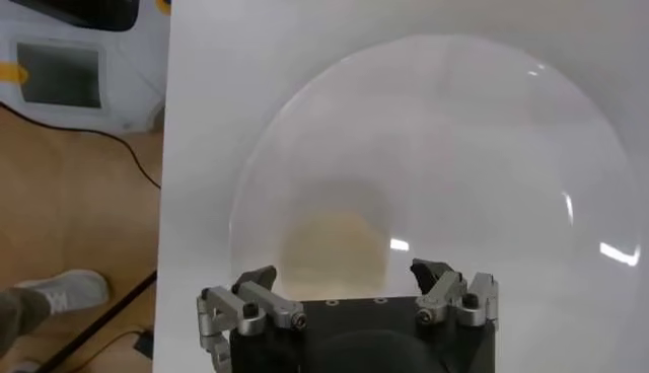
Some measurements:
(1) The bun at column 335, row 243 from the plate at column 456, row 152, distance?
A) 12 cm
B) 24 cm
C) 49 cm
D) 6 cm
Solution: A
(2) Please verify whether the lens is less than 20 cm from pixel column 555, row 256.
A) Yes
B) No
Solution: B
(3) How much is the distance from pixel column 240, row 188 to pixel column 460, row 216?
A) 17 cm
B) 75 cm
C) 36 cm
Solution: A
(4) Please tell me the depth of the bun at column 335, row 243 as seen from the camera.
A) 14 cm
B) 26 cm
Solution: B
